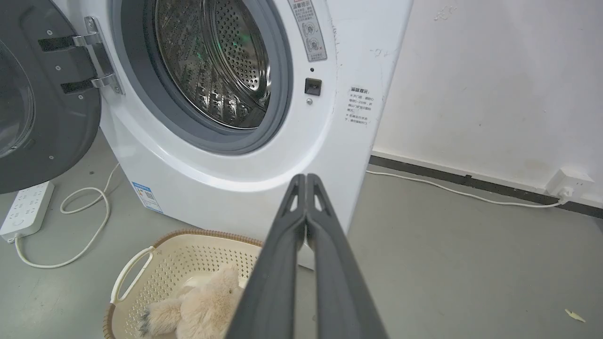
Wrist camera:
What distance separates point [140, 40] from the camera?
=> 0.422 m
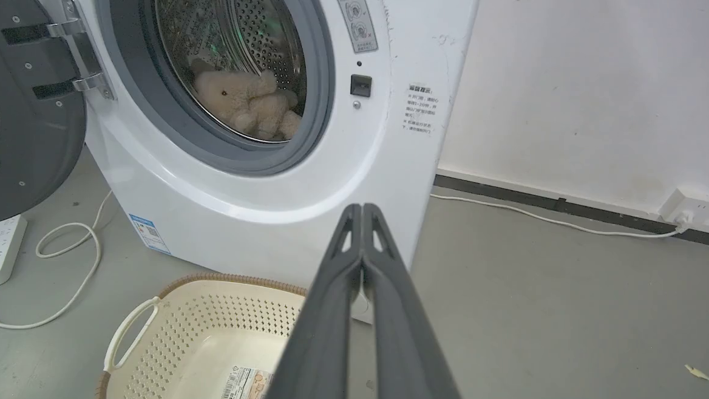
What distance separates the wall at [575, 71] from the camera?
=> 0.665 m
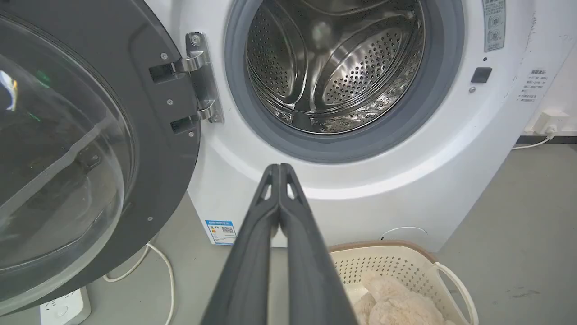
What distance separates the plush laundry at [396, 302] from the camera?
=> 0.340 m
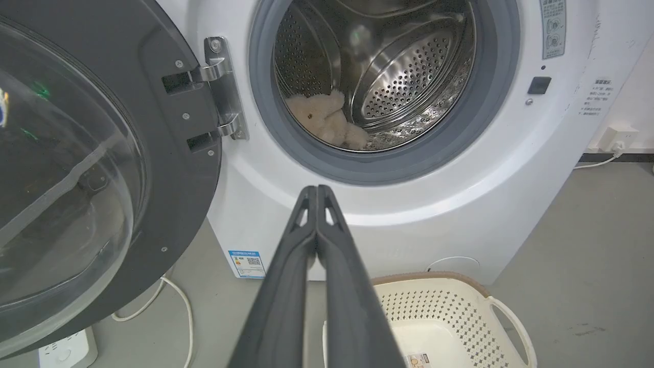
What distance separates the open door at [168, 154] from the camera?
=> 0.298 m
